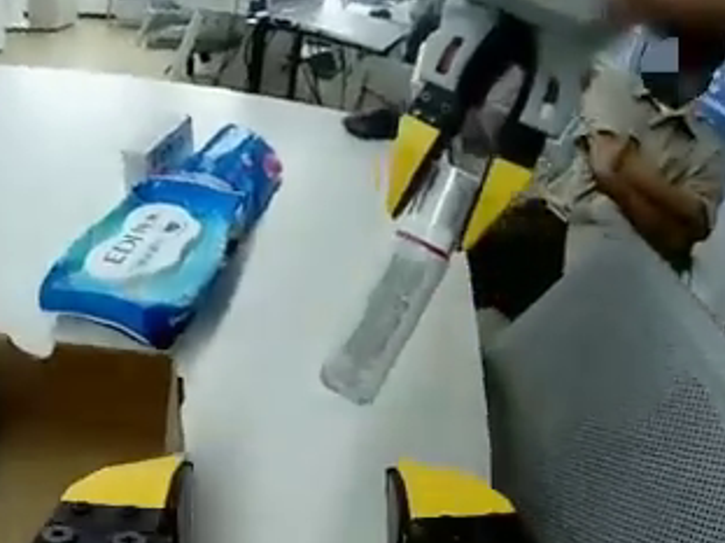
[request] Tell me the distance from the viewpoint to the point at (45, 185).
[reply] Its depth is about 44.4 centimeters.
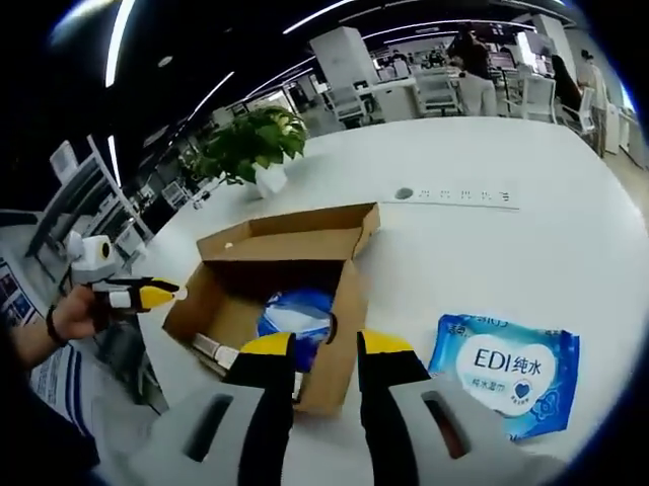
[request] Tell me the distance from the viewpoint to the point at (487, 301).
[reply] Its depth is about 19.3 centimeters.
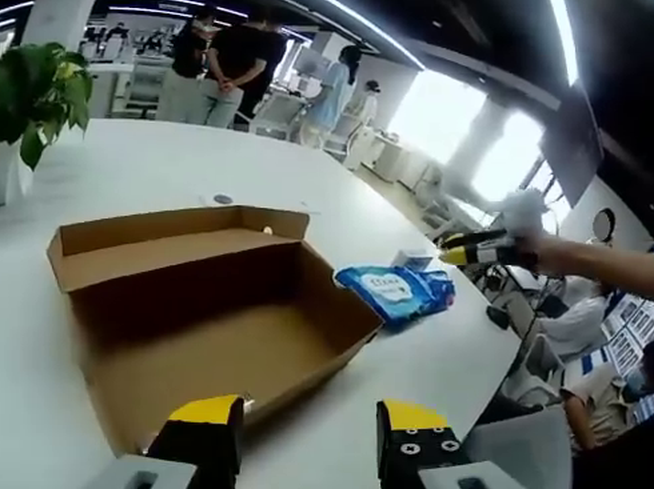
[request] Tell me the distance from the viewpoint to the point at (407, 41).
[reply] Its depth is about 390.9 centimeters.
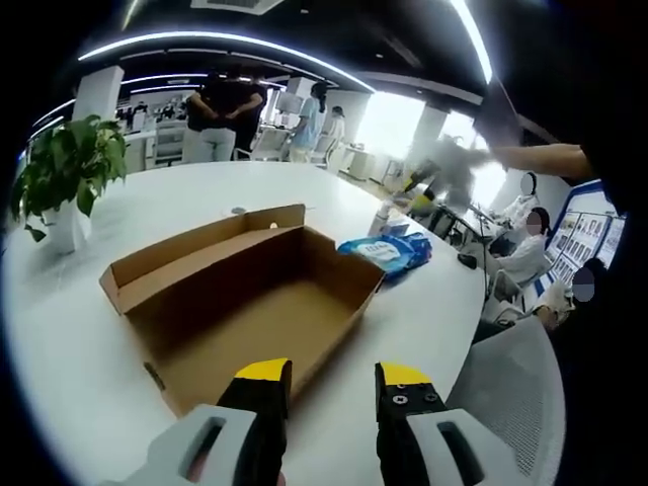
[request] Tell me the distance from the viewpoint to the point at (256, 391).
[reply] Its depth is about 7.2 centimeters.
